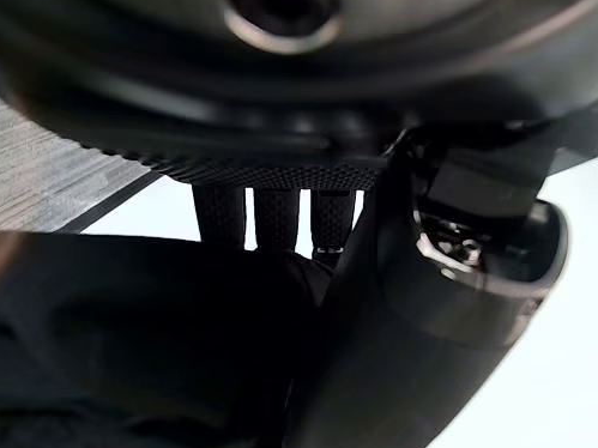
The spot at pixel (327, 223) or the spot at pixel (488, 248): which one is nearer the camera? The spot at pixel (488, 248)
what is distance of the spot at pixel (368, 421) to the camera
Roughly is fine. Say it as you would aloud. Three inches
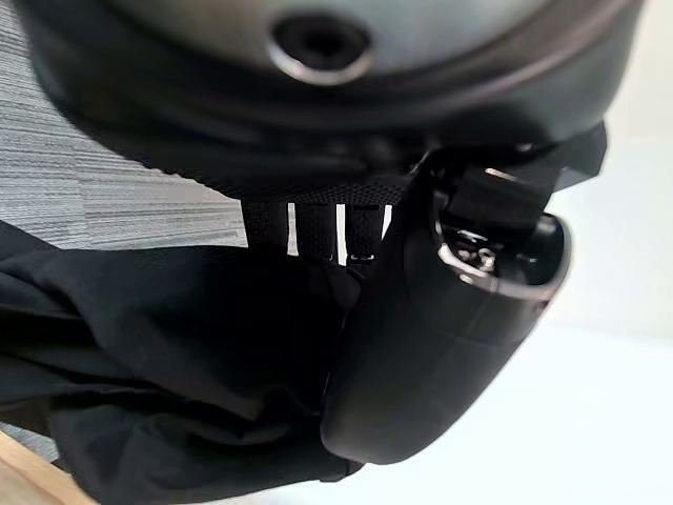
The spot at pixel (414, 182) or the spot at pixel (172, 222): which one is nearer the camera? The spot at pixel (414, 182)
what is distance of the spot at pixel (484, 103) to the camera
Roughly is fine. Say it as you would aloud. Two inches
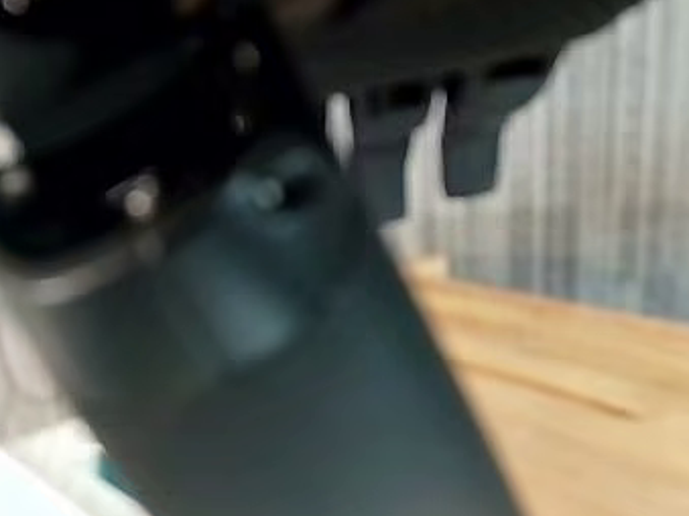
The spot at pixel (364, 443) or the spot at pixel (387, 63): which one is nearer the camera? The spot at pixel (364, 443)
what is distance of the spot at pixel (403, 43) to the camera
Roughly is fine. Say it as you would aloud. Three inches
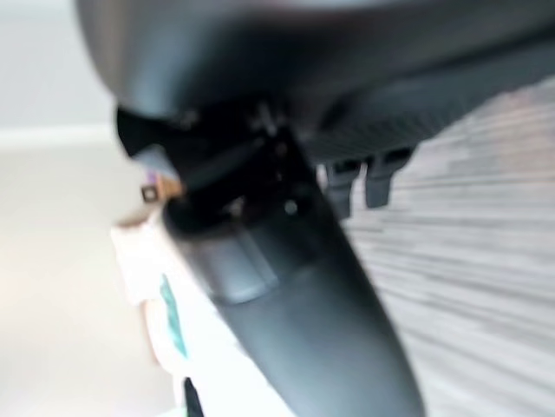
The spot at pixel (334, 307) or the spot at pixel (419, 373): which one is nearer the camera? The spot at pixel (334, 307)
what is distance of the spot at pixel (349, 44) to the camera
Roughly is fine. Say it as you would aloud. Two inches
